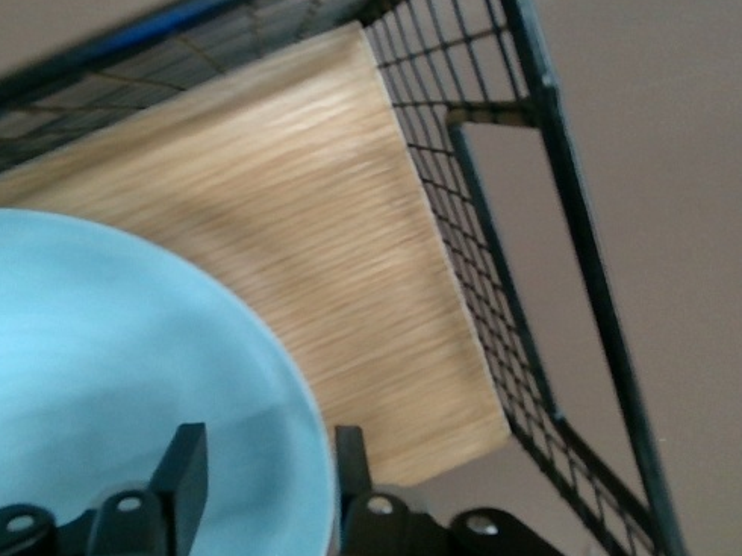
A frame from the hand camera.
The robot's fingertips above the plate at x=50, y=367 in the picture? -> no
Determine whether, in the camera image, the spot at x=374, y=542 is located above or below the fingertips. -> below
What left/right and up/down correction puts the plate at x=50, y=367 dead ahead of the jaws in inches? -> 2.7 left and 0.8 up
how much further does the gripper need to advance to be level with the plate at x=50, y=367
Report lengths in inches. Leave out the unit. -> 0.8
